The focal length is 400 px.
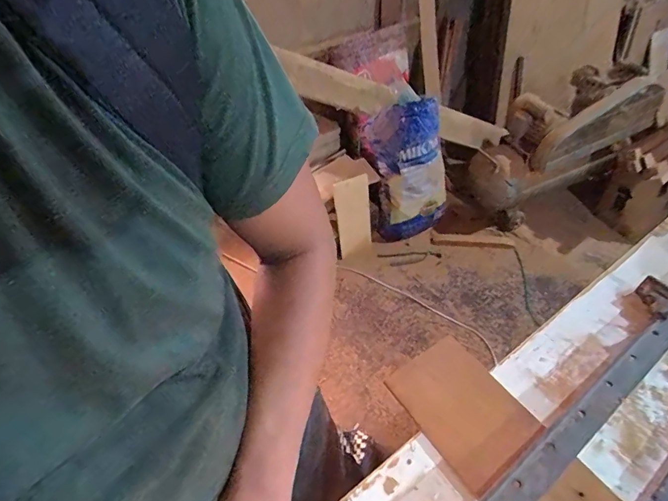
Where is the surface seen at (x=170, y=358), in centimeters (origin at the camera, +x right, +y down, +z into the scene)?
(-9.6, 6.4, 23.6)

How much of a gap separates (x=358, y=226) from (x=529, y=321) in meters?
0.846

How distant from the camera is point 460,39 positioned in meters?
1.944

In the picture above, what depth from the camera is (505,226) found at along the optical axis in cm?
199.5

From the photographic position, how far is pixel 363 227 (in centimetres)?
186.2

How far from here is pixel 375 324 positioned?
63.22 inches

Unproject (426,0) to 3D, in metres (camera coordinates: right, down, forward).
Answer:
(0.488, -1.306, 2.075)

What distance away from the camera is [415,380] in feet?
2.033

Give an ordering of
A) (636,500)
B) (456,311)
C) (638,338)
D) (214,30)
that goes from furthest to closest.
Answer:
(456,311) → (638,338) → (636,500) → (214,30)

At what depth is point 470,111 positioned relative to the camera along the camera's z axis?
2.095 metres

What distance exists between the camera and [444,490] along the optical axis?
525mm

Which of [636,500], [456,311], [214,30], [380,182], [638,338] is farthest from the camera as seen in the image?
[380,182]

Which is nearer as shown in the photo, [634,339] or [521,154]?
[634,339]

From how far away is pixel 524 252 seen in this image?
1901mm

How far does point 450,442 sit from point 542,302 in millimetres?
1446

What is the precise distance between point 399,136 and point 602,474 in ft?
4.618

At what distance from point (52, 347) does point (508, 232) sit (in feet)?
6.726

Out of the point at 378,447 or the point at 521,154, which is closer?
the point at 378,447

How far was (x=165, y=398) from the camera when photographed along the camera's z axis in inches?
9.87

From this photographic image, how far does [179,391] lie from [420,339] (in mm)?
1386

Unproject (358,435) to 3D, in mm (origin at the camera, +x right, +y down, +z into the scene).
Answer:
(75, 566, 1196)

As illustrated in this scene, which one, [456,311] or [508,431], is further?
[456,311]

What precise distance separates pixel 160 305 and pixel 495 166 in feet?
6.235
